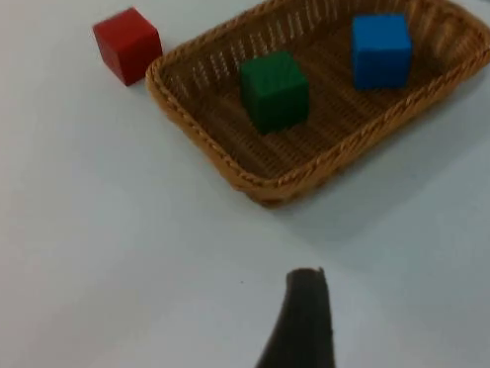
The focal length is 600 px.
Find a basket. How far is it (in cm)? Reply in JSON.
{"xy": [304, 21], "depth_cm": 62.6}
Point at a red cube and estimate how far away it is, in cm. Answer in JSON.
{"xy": [128, 41], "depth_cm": 59.4}
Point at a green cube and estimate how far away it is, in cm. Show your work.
Pixel: (276, 93)
Edge pixels: (265, 56), (285, 128)
Span in pixels = sqrt((285 - 265)**2 + (128 - 56)**2) = 75 px
Real span ~ 6.8 cm
Depth = focal length * real span / span in pixels = 600 * 6.8 / 75 = 54.4 cm
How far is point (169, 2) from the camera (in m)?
0.709
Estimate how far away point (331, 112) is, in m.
0.575
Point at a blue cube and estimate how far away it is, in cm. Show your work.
Pixel: (381, 42)
Edge pixels: (381, 15), (381, 87)
Span in pixels = 87 - 15 = 72 px
Real span ~ 6.9 cm
Depth = focal length * real span / span in pixels = 600 * 6.9 / 72 = 57.5 cm
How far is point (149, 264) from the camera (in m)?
0.492
